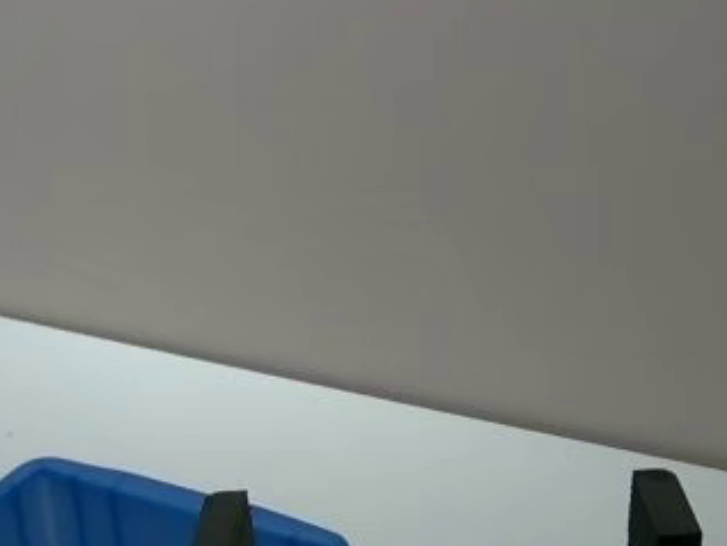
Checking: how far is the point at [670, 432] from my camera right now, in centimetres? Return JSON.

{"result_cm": 58.0}

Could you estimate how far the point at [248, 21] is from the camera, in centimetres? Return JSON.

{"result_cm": 59.5}

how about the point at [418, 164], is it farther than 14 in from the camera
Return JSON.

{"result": true}

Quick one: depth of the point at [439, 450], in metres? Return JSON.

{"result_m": 0.588}

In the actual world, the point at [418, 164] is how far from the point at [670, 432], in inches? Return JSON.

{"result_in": 9.5}

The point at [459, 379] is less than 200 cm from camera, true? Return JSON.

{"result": true}

